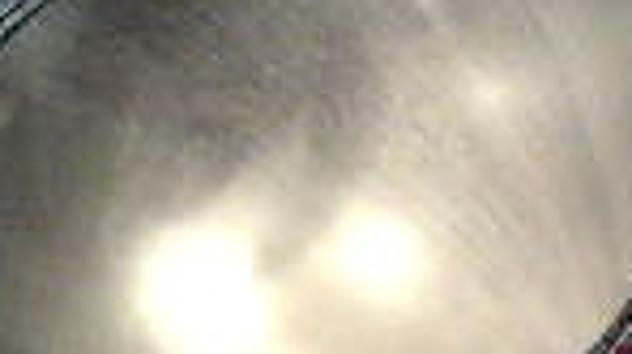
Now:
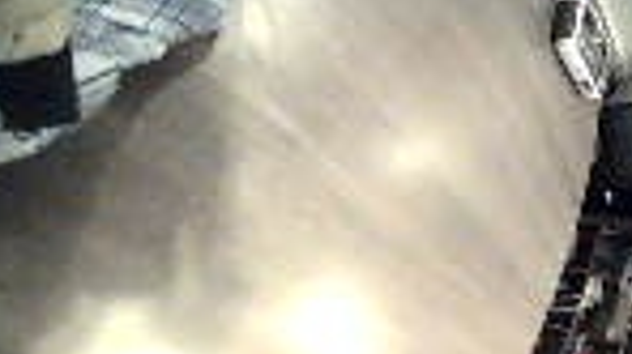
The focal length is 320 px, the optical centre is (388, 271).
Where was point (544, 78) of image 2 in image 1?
out of view
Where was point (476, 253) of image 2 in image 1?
[589, 220]
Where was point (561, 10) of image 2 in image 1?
out of view
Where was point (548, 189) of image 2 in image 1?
out of view
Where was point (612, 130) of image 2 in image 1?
out of view
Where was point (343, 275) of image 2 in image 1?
[445, 210]
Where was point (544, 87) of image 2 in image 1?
out of view
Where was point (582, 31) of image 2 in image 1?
out of view
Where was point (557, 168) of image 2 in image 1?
out of view
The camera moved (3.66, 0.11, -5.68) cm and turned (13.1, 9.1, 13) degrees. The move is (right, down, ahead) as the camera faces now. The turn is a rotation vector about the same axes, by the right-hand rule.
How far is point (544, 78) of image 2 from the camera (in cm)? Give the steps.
Same point in image 1: out of view, so can't triangulate
Depth ≈ 42.9 cm
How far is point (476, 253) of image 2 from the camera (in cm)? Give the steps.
Same point in image 1: (589, 220)
Lens distortion: too large to triangulate
Depth ≈ 37.3 cm
